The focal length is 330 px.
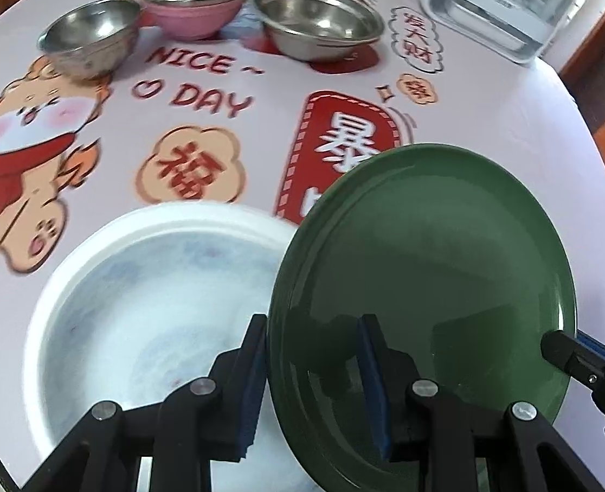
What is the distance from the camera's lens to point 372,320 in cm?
11.5

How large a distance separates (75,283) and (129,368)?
0.060 m

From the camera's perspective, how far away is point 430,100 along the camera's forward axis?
13.14 inches

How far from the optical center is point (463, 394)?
13.5 centimetres

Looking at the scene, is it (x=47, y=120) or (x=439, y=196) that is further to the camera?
(x=47, y=120)

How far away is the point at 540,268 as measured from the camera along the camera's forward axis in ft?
0.506

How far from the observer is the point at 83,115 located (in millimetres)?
239

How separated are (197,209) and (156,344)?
87mm

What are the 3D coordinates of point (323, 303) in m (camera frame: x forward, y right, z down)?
(0.128, 0.008, 0.022)

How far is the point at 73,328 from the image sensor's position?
6.40 inches

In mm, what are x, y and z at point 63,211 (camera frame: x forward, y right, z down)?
(201, -178, -25)

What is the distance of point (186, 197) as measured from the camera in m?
0.226

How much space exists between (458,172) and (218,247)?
0.476 feet

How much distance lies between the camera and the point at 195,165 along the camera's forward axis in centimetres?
23.9

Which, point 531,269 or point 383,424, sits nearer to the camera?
point 383,424

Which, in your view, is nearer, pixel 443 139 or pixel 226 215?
pixel 226 215

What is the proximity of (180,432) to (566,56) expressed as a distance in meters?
3.543
